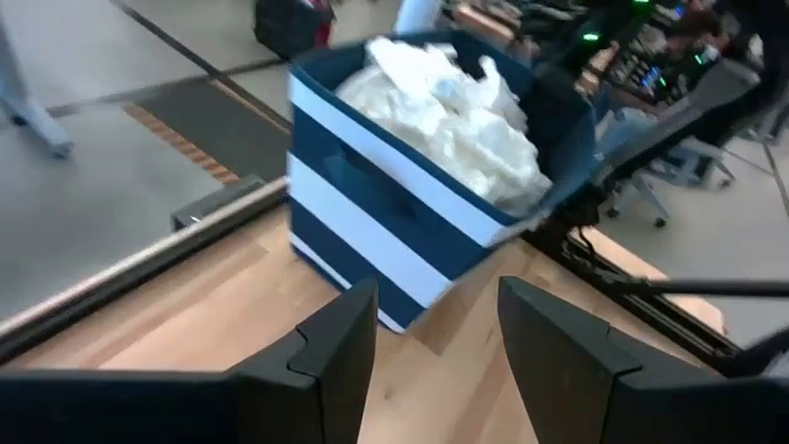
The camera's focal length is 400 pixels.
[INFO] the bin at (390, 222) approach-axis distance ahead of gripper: 293 millimetres
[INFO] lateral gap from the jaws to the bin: 19 millimetres to the left
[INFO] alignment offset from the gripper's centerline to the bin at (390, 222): 19 millimetres to the left / 83 millimetres down
